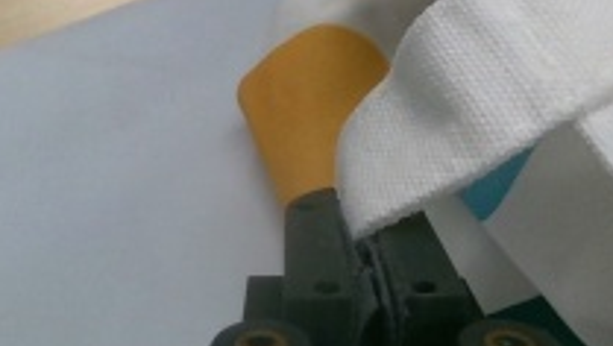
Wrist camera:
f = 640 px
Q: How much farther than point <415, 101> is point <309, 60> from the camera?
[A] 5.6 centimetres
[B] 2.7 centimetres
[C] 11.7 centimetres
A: C
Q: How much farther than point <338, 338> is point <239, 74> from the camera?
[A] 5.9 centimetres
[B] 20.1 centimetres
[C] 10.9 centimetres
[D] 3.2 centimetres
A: B
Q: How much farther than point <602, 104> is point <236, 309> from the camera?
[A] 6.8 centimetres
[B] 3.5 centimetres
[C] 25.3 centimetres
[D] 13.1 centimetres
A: D
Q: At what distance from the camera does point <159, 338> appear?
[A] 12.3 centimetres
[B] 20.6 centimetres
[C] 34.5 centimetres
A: B
